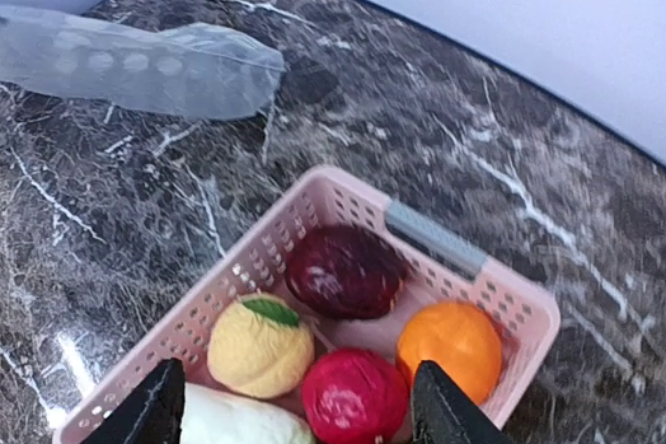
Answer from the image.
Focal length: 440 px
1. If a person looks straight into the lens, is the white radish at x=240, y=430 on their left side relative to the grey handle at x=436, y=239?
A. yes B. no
B
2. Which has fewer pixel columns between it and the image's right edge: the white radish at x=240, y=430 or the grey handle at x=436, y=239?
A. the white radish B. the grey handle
B
